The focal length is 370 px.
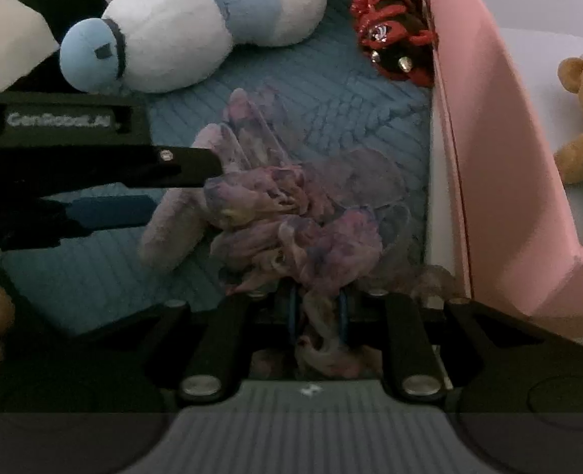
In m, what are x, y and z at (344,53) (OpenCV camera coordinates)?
(0.049, -0.172, 0.314)

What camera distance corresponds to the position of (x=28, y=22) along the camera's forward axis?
0.928ft

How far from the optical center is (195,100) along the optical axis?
31.5 centimetres

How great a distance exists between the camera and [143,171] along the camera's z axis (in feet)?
0.42

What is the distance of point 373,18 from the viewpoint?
25.2 cm

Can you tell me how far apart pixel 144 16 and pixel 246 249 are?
23.5 centimetres

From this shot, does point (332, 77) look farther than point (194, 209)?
Yes

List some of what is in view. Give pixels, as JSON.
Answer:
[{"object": "pink box", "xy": [499, 177]}, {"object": "gauzy pink-purple scrunchie", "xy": [301, 204]}]

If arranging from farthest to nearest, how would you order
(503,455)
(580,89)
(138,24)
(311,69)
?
1. (311,69)
2. (138,24)
3. (580,89)
4. (503,455)

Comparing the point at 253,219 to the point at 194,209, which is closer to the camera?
the point at 253,219

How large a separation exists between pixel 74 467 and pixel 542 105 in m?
0.33

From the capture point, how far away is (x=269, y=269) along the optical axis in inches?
4.96

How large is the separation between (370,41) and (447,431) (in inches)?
11.05

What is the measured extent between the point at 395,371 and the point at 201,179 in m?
0.10

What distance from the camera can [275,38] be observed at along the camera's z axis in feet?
1.01

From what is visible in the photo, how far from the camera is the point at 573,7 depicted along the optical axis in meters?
0.25

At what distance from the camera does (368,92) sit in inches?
10.92

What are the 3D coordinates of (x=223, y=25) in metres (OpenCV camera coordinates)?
(-0.063, -0.185, 0.284)
